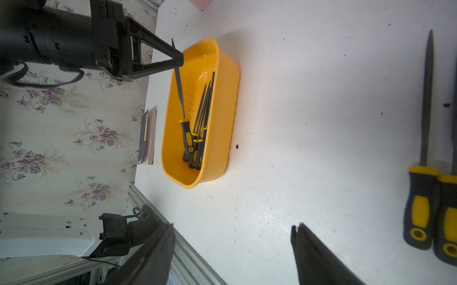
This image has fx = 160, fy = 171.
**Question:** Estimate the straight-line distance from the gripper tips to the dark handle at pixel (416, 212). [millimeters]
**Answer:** 152

